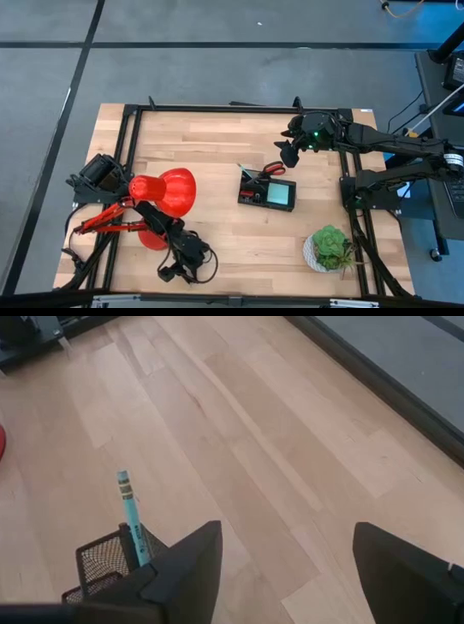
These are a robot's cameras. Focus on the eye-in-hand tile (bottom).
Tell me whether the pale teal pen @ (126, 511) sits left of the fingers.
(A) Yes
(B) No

(A) Yes

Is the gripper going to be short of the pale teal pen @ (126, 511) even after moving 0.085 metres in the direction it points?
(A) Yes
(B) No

(A) Yes

